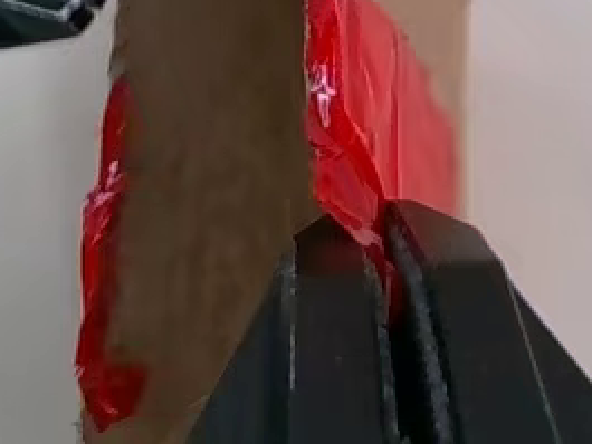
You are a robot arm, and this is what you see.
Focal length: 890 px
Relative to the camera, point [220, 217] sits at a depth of 14.2cm.
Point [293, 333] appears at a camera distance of 7.0cm.
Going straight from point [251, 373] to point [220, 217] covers 7.6cm.
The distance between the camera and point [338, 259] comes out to 7.8cm.
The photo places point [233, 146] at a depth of 14.4cm.
